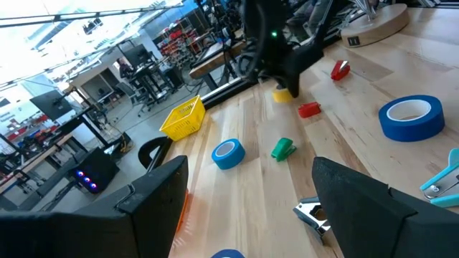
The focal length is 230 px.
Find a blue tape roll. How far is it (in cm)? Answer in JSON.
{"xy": [228, 153], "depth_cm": 39.1}
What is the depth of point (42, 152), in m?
2.91
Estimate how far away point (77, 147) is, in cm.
328.7
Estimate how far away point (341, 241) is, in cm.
8.5
